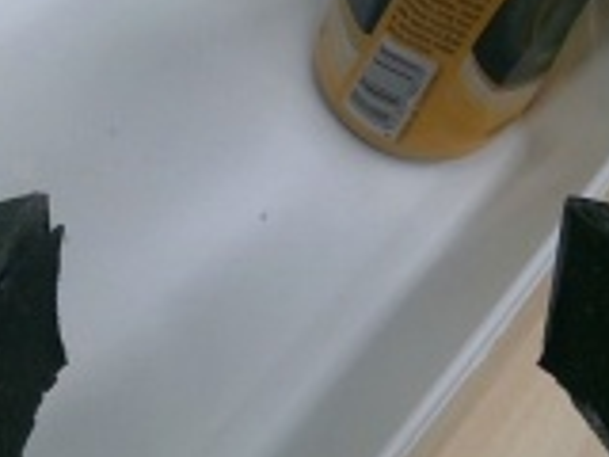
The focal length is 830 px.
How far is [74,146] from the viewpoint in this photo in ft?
0.710

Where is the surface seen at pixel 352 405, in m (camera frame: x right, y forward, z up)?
(0.010, 0.195, -0.041)

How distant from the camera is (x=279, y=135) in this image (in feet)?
0.752

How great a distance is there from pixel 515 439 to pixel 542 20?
10.1 cm

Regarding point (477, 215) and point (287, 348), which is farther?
point (477, 215)

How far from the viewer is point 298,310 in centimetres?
21.2

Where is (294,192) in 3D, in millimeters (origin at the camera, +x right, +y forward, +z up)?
(-3, 224, 10)

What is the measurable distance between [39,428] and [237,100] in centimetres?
10.2

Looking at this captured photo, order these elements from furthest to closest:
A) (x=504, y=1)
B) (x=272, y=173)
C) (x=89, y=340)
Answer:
(x=272, y=173), (x=89, y=340), (x=504, y=1)

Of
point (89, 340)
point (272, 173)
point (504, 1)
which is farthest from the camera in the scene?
point (272, 173)

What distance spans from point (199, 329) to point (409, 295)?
5.5 cm

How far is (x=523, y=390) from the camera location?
216 millimetres

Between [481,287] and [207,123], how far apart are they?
0.277 ft

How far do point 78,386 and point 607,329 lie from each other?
0.450 feet

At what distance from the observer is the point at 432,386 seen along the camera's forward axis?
0.185 m

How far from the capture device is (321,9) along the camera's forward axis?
247mm

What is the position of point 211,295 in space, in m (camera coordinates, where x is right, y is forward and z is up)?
(-0.024, 0.209, -0.017)

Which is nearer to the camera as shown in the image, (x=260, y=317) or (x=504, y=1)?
(x=504, y=1)

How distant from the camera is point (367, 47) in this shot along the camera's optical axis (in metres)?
0.204

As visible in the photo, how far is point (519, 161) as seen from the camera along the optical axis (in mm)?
237

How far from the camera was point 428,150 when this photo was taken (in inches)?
8.84

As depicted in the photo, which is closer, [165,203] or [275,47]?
[165,203]

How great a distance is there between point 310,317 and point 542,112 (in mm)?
88
